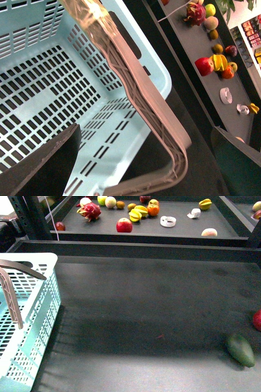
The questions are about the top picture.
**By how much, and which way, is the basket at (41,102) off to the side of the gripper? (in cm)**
left: 20.5 cm

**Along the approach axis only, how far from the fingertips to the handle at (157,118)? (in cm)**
2.4 cm

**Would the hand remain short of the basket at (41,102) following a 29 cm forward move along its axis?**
nope

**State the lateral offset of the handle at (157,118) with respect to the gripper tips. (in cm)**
right: 1.1 cm

